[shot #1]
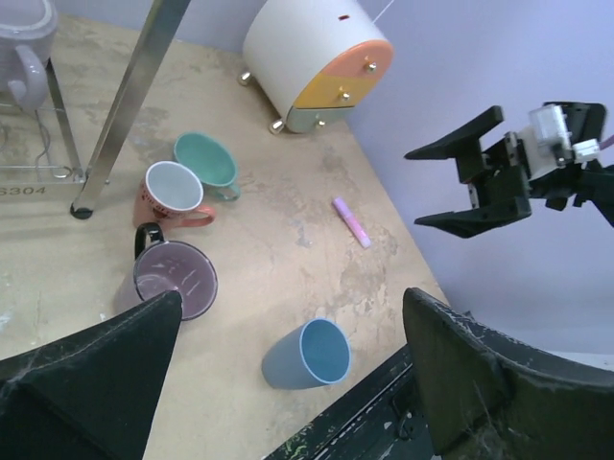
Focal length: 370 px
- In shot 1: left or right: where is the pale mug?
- Left.
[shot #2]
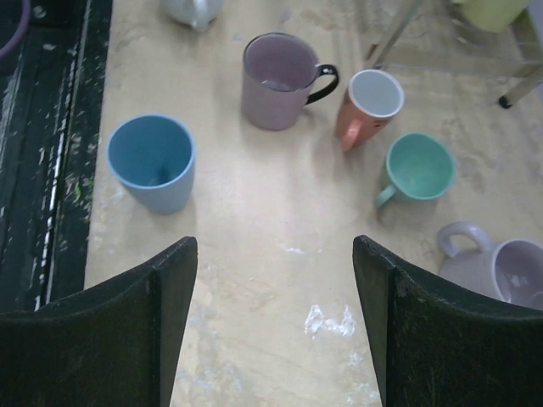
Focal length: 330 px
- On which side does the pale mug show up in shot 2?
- Right.
